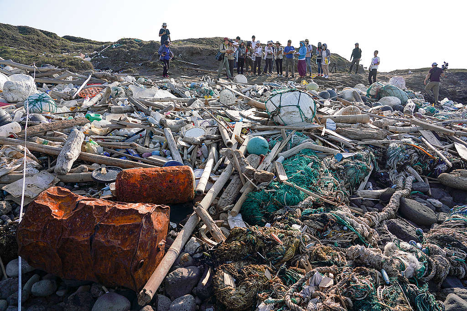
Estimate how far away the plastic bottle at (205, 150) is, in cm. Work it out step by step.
Opposite edges: (203, 143), (206, 158)
True span ≈ 30.7 cm
Apparent span = √((206 - 203)² + (158 - 143)²) = 15 px
Focal length ≈ 280 px
Distance = focal length · true span / apparent span = 280 · 30.7 / 15 = 573.1 cm
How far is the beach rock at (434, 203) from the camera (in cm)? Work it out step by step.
Opposite edges: (427, 198), (440, 207)
True span ≈ 27.2 cm
Apparent span = √((440 - 427)² + (207 - 198)²) = 16 px
Distance = focal length · true span / apparent span = 280 · 27.2 / 16 = 476.0 cm
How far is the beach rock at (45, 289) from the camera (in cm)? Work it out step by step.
Opposite edges: (31, 288), (56, 288)
True span ≈ 26.5 cm
Apparent span = 56 - 31 = 25 px
Distance = focal length · true span / apparent span = 280 · 26.5 / 25 = 296.8 cm
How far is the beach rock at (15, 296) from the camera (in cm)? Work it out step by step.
Opposite edges: (7, 301), (29, 293)
True span ≈ 23.8 cm
Apparent span = √((29 - 7)² + (301 - 293)²) = 23 px
Distance = focal length · true span / apparent span = 280 · 23.8 / 23 = 289.7 cm
